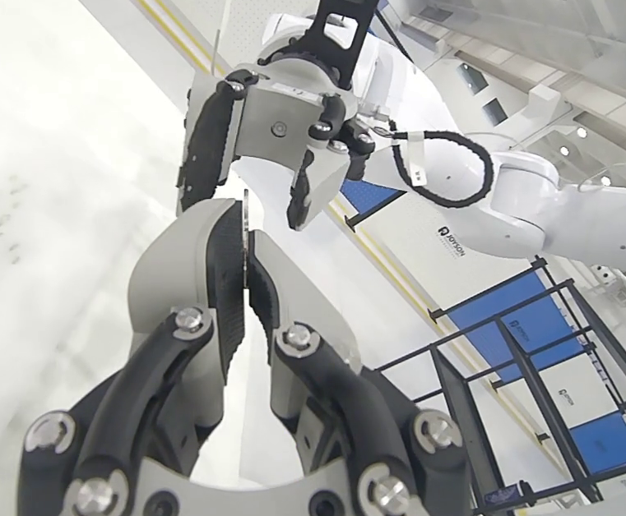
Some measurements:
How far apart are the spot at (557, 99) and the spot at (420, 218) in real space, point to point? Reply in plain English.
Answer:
Around 4.17 m.
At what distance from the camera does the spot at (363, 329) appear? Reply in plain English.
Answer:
Close to 2.78 m.
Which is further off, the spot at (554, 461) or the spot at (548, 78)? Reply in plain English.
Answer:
The more distant is the spot at (548, 78).
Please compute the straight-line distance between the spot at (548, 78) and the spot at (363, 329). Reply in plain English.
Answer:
It's about 6.02 m.
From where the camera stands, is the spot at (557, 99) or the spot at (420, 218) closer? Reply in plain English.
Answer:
The nearer one is the spot at (420, 218).
